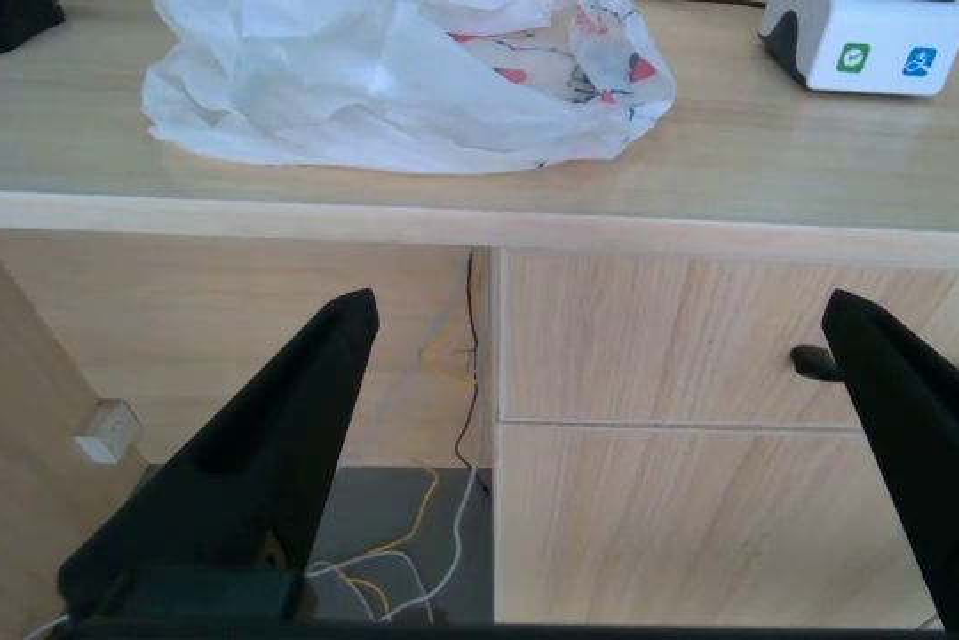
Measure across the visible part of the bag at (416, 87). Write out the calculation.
True size ≈ 27.1 cm
Opposite edges: (142, 87), (675, 87)
Size in pixels = 675 - 142 = 533 px
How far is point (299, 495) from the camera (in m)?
0.091
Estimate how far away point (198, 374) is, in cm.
100.5
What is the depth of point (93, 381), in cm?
100.4
